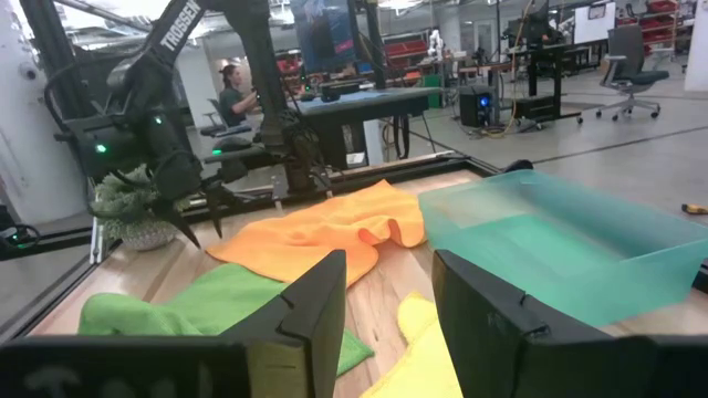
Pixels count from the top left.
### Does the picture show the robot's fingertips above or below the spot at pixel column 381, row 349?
Above.

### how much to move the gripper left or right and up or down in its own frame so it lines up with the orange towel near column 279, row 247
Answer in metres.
0.121 m left, then 0.197 m down.

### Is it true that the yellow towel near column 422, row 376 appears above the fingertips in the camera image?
No.

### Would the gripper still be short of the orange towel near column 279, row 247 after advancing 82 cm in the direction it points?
No.

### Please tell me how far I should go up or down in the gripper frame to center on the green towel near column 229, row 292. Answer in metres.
0.203 m down.

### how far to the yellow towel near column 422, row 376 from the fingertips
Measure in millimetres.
About 208 mm.

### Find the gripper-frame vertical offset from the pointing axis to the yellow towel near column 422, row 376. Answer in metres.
0.169 m down.

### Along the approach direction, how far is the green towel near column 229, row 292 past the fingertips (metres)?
About 0.273 m.

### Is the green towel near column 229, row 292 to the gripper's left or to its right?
Left.

